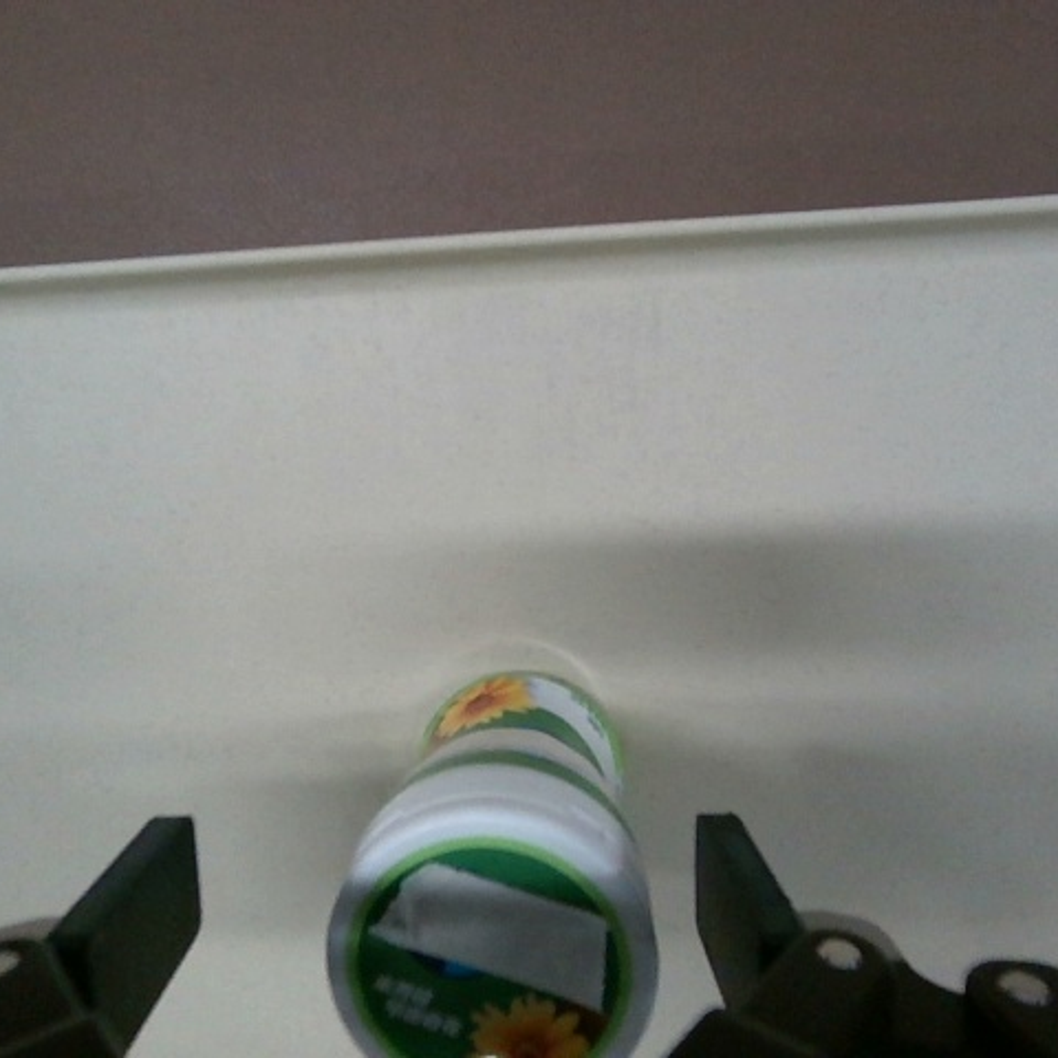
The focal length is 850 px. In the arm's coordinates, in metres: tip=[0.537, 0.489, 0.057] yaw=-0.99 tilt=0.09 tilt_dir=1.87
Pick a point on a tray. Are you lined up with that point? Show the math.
Tray: at (120, 508)
Spot straight below the gripper: (450, 821)
Error right in the picture ~ -0.094 m
Error up in the picture ~ 0.054 m
Picture right, in the arm's axes = (cos(yaw), sin(yaw)) = (cos(-0.99), sin(-0.99)) = (0.549, -0.836)
Picture up, in the arm's axes = (-sin(yaw), cos(yaw)) = (0.836, 0.549)
Move = error right * picture right + error up * picture up = -0.094 * (0.549, -0.836) + 0.054 * (0.836, 0.549) = (-0.006, 0.108) m
Target = tip + move = (0.537, 0.489) + (-0.006, 0.108) = (0.531, 0.597) m
Distance to move = sqrt((-0.006)**2 + 0.108**2) = 0.108 m
Lined up (within 0.02 m)? 0.108 >= 0.02, so no
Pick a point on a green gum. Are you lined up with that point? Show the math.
Green gum: at (499, 880)
Spot straight below the gripper: (450, 821)
Error right in the picture ~ 0.011 m
Error up in the picture ~ 0.002 m
Picture right, in the arm's axes = (cos(yaw), sin(yaw)) = (cos(-0.99), sin(-0.99)) = (0.549, -0.836)
Picture up, in the arm's axes = (-sin(yaw), cos(yaw)) = (0.836, 0.549)
Move = error right * picture right + error up * picture up = 0.011 * (0.549, -0.836) + 0.002 * (0.836, 0.549) = (0.008, -0.008) m
Target = tip + move = (0.537, 0.489) + (0.008, -0.008) = (0.545, 0.481) m
Distance to move = sqrt(0.008**2 + (-0.008)**2) = 0.011 m
Lined up (within 0.02 m)? 0.011 < 0.02, so yes
